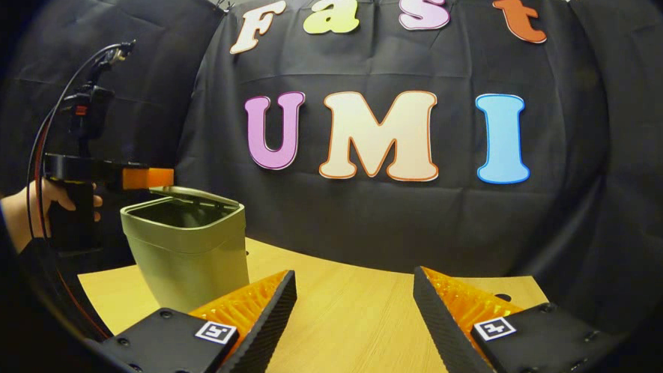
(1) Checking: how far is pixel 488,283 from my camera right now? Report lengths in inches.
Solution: About 22.8in from the camera.
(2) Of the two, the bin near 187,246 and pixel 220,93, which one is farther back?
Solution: Pixel 220,93 is further.
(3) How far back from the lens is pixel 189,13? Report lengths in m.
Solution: Around 0.717m.
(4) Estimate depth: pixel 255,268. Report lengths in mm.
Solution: Estimated at 707mm.
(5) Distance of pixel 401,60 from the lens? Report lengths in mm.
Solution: About 676mm from the camera.
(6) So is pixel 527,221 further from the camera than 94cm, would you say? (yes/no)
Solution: no
